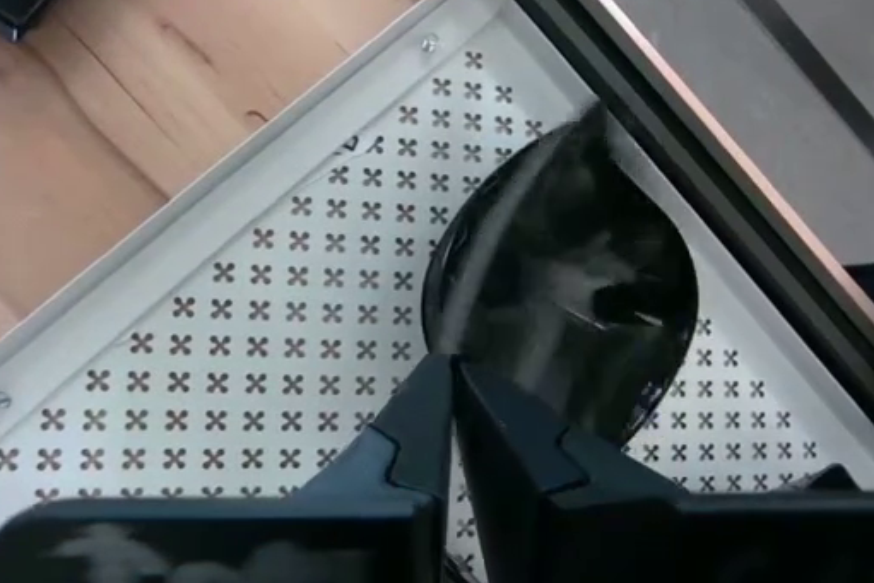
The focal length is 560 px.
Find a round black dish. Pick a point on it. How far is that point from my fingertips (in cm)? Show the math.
Where the fingertips would meet: pixel (467, 384), depth ≈ 10.9 cm
Round black dish: pixel (578, 293), depth ≈ 16.3 cm
Forward = object depth - fingertip depth = 16.3 - 10.9 = 5.4 cm
Right of the fingertips ≈ 3.8 cm
Down from the fingertips ≈ -1.7 cm
Distance = √(forward² + right² + down²) = √(5.4² + 3.8² + (-1.7)²) = 6.8 cm
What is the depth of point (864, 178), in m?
1.29
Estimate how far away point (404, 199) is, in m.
0.18
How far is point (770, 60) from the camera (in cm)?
126.9
